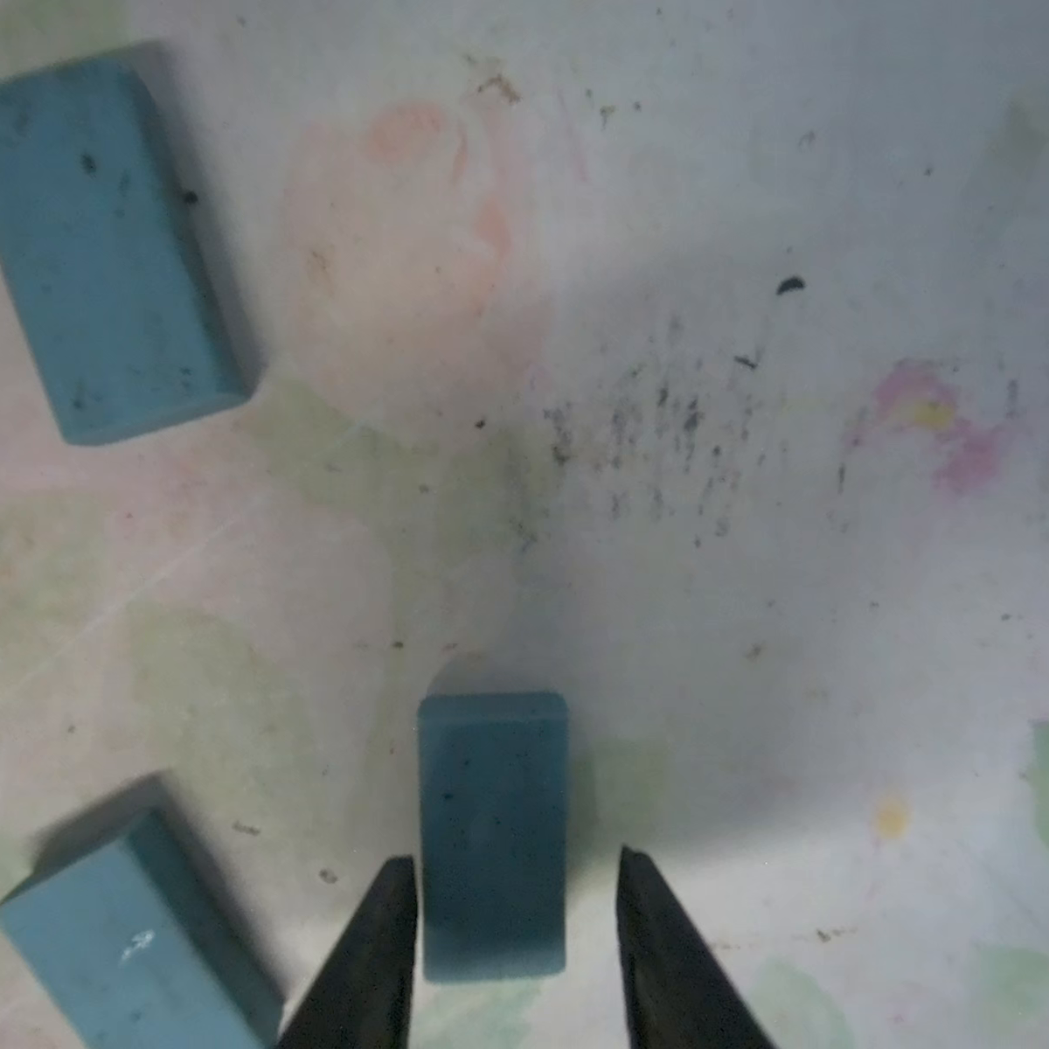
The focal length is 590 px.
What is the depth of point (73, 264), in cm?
8.2
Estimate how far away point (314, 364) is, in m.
0.095
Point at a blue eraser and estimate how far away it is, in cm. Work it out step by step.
Pixel: (60, 140)
Edge pixels: (5, 281), (188, 217)
Apparent size = √((188 - 5)² + (281 - 217)²) = 194 px
Physical size ≈ 2.6 cm
Depth = focal length × physical size / apparent size = 590 × 2.6 / 194 = 7.9 cm
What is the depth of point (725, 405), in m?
0.101
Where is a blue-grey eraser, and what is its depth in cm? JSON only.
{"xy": [130, 948], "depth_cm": 9.6}
